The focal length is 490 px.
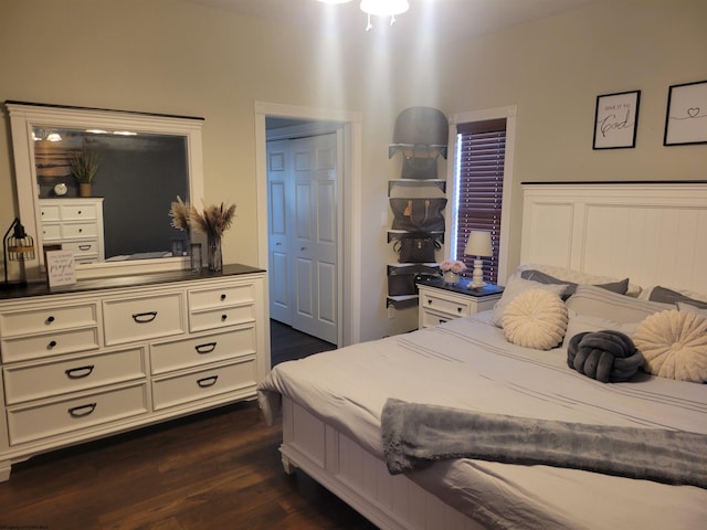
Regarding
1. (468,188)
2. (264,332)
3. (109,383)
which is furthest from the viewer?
(468,188)

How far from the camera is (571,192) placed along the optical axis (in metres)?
3.35

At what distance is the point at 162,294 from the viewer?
2.93 meters

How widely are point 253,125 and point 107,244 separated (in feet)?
4.29

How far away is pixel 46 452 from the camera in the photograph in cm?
272

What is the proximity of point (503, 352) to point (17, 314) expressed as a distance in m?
2.49

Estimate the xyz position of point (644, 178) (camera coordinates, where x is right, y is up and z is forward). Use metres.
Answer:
(1.81, 0.54, 3.05)

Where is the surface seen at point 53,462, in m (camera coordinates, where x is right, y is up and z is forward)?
(-1.65, -1.09, 2.71)

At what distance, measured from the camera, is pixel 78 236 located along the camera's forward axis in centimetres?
301

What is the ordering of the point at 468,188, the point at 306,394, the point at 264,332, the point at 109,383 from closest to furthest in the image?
the point at 306,394
the point at 109,383
the point at 264,332
the point at 468,188

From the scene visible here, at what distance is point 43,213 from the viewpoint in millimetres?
2873

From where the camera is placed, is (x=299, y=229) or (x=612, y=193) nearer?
(x=612, y=193)

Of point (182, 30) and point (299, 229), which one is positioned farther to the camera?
point (299, 229)

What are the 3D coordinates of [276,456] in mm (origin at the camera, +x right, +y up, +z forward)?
(-436, -1089, 2793)

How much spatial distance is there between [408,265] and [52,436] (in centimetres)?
290

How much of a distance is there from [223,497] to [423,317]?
2.11 m

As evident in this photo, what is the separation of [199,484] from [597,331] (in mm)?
2148

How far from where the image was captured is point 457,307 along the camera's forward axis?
369 centimetres

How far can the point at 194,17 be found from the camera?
3236 millimetres

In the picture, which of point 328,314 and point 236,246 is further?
point 328,314

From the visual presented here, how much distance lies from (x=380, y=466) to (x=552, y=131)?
2.65 metres

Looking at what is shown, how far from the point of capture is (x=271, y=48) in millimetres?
3586

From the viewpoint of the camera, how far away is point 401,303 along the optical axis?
4.51 metres
